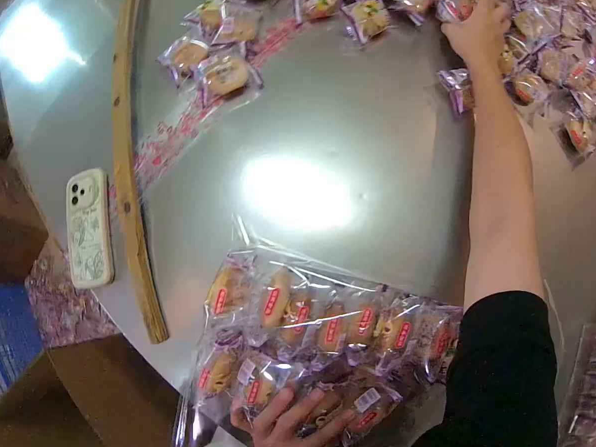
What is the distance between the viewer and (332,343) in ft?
0.930

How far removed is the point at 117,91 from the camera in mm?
368

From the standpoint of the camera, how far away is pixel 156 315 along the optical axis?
1.123ft

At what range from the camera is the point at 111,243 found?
0.372 metres

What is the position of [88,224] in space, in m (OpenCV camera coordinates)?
(-0.297, 0.009, 0.364)

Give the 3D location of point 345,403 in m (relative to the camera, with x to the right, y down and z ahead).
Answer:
(0.049, 0.199, 0.294)

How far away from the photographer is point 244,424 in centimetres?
28.0

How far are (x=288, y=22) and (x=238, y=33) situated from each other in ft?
0.297

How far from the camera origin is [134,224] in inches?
13.81

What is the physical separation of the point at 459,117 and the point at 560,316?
341 millimetres

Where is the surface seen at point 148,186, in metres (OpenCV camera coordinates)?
(-0.203, -0.046, 0.380)

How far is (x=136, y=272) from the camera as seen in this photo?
13.35 inches

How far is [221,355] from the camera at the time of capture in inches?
11.19

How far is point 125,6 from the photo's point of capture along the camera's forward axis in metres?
0.386
